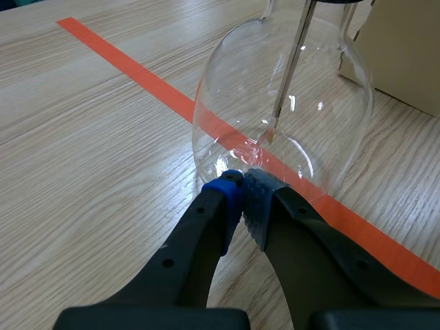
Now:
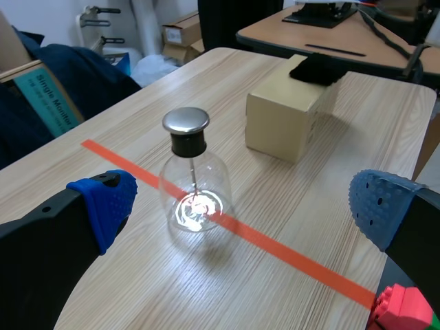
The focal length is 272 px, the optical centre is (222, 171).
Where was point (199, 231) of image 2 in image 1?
hidden
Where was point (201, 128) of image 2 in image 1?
out of view
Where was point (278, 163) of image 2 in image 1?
[404, 110]
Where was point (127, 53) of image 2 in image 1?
out of view
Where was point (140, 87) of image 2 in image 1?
out of view
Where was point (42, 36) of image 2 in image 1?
out of view
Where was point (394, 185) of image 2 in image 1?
on the gripper
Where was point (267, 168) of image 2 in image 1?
[385, 116]
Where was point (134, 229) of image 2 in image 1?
[124, 184]
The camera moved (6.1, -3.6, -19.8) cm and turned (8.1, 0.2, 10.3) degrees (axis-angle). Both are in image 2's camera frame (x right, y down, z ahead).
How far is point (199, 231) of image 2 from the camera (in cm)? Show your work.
In image 1: hidden, so can't triangulate
Depth ≈ 35.6 cm
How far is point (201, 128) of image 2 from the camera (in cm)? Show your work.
In image 1: out of view, so can't triangulate
Depth ≈ 27.1 cm
